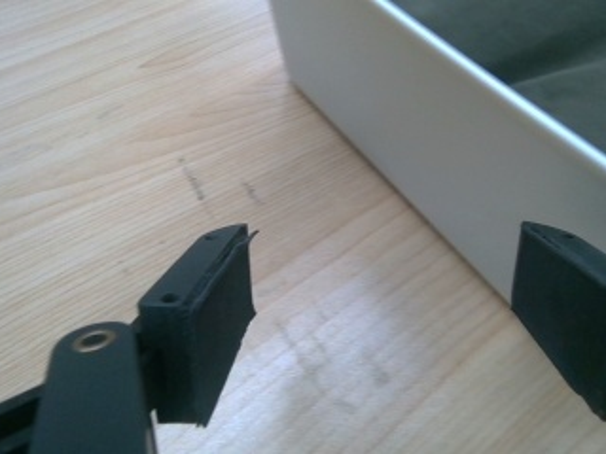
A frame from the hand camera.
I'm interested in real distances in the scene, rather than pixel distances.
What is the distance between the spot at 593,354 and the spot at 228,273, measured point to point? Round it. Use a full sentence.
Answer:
The spot at 593,354 and the spot at 228,273 are 0.07 meters apart.
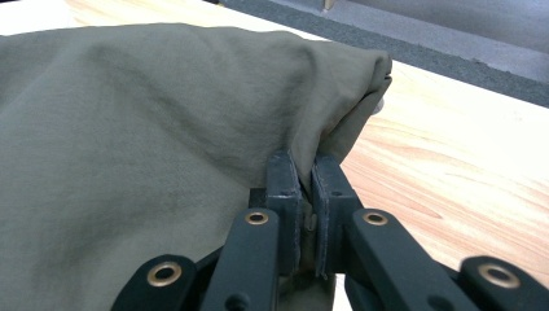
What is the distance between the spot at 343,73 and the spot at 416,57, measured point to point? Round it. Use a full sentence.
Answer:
The spot at 343,73 and the spot at 416,57 are 1.35 meters apart.
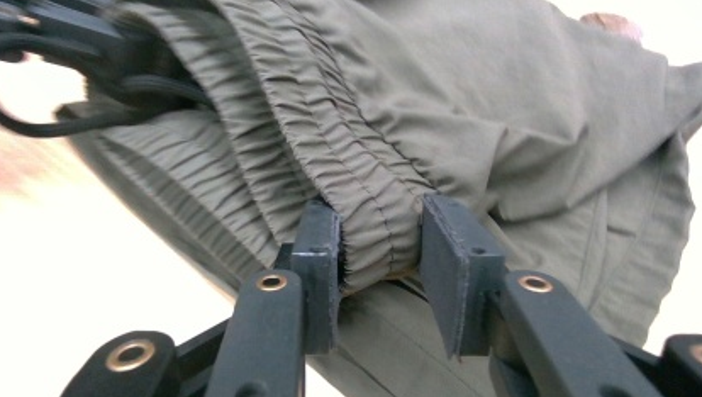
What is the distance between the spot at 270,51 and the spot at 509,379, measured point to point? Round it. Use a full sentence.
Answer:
The spot at 270,51 and the spot at 509,379 are 0.12 meters apart.
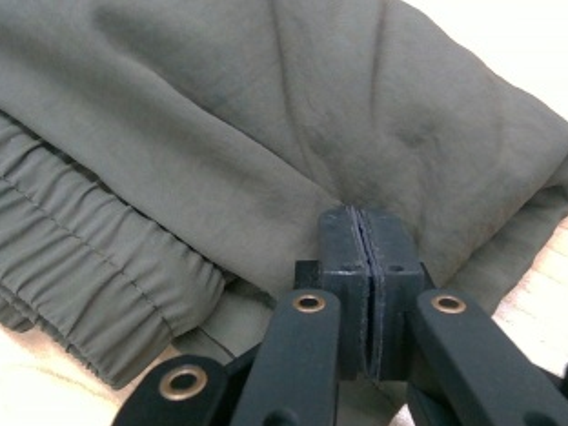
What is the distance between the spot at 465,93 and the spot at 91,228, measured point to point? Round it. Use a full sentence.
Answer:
The spot at 465,93 and the spot at 91,228 are 0.12 meters apart.
